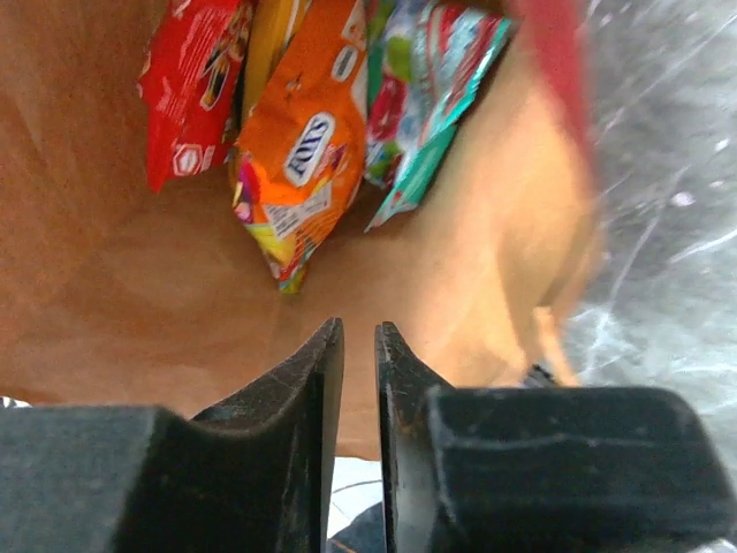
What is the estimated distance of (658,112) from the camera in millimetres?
219

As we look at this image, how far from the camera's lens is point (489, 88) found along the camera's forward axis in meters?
0.215

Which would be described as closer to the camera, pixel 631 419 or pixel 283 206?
pixel 631 419

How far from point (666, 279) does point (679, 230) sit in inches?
1.05

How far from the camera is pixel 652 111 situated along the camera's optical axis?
0.721 ft

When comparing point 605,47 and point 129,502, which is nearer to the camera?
point 129,502

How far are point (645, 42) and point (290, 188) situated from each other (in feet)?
0.604

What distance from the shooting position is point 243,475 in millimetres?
49

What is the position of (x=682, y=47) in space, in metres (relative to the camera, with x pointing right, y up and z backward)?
(0.140, 0.103, -0.206)

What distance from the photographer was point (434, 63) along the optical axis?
0.224 m

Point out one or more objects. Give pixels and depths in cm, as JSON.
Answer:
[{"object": "orange packet", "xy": [302, 150], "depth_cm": 22.1}]

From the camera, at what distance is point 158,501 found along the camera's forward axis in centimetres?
3.2

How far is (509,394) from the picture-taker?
3.5cm

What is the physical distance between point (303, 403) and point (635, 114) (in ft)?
0.748

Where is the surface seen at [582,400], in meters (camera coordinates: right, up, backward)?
(0.016, -0.010, -0.034)

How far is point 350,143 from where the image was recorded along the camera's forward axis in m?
0.239

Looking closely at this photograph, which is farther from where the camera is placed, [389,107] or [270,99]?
[389,107]

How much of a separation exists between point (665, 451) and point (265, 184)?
20.3 cm
